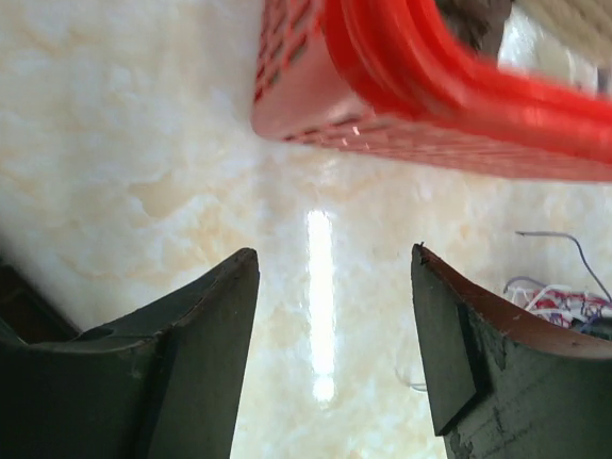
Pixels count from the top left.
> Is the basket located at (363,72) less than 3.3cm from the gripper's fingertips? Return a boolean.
false
